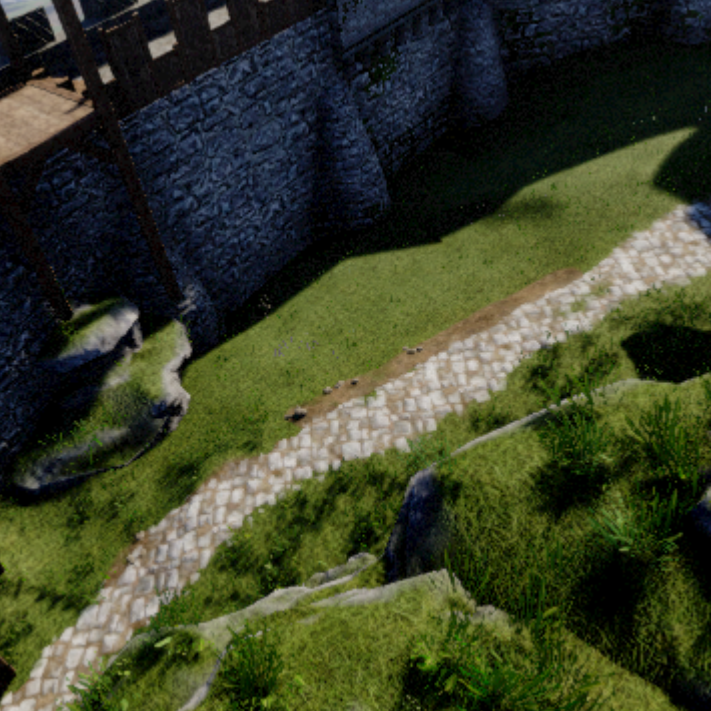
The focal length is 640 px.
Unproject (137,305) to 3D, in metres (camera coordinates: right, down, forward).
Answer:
(-6.43, -1.49, 18.07)

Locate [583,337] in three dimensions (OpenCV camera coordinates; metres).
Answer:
(5.24, -0.55, 15.96)

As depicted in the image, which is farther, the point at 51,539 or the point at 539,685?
the point at 51,539

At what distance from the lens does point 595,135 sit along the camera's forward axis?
23193mm

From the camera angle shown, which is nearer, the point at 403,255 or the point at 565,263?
the point at 565,263

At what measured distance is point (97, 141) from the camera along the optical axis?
49.0ft

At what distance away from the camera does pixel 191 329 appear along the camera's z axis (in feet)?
61.1

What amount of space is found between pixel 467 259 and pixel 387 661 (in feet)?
49.8

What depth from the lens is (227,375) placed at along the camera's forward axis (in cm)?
1767

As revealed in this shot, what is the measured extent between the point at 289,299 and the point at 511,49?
49.9 ft

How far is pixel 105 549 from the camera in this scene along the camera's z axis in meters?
14.2

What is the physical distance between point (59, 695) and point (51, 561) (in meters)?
2.95

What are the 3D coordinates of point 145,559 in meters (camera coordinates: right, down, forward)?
(-4.43, 4.17, 13.55)

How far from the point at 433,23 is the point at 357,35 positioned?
482 cm

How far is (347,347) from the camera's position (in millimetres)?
17540

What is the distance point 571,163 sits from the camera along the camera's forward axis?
22.3m

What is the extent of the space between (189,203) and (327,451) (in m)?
8.70

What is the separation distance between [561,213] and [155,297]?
41.7 ft

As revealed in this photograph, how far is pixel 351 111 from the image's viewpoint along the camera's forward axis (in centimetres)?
2107

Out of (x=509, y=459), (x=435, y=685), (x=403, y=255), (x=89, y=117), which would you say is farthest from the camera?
(x=403, y=255)

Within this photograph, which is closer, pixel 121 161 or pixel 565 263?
pixel 121 161

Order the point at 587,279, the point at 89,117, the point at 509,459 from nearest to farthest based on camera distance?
the point at 509,459, the point at 89,117, the point at 587,279

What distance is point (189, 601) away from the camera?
493 inches
